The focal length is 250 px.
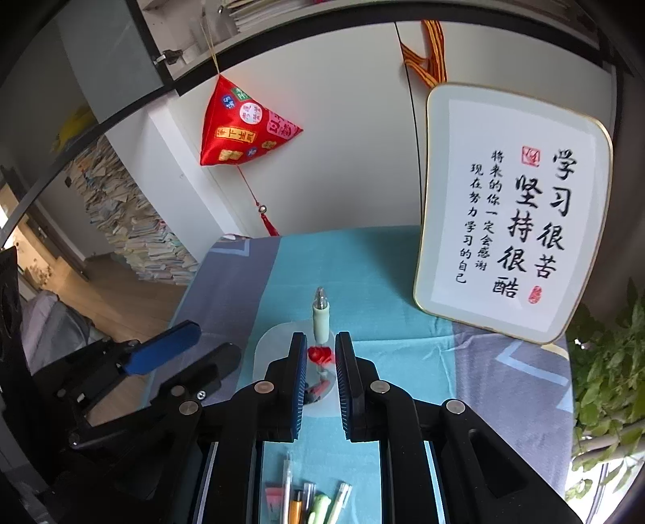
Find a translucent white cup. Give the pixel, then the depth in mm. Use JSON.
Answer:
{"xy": [269, 347], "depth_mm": 196}

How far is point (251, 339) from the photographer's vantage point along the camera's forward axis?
0.312 meters

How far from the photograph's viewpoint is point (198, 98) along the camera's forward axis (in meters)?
0.405

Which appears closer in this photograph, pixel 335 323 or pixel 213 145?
pixel 335 323

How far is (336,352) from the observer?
0.106 metres

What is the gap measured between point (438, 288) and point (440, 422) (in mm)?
203

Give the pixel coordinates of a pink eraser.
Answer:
(274, 498)

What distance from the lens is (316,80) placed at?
357mm

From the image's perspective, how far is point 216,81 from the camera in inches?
14.53

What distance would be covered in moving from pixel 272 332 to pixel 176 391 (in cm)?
11.3

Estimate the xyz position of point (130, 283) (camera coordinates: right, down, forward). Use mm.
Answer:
(-1482, 66, 1516)

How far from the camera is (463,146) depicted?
6.64 inches

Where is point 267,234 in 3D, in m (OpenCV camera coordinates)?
(-0.163, -0.126, 0.749)

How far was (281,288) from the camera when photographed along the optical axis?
352mm

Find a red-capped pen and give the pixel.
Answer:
[321,355]

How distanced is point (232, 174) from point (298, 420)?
0.637 m

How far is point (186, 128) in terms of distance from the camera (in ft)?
1.560

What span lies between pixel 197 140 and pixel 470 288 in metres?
0.648

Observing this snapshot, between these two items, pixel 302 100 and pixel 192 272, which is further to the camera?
pixel 192 272

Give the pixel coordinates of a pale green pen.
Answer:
[321, 319]

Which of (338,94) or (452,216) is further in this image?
(338,94)
